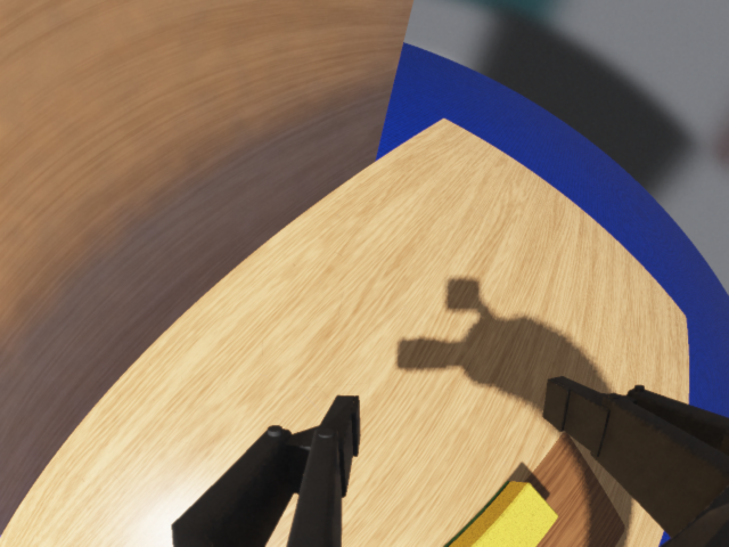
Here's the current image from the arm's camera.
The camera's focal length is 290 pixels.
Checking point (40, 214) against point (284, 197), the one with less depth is point (40, 214).
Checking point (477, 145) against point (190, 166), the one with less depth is point (190, 166).
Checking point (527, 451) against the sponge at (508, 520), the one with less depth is the sponge at (508, 520).
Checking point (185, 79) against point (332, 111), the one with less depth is point (185, 79).
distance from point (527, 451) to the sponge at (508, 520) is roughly 8.5 cm
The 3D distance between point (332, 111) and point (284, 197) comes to 18.5 cm.
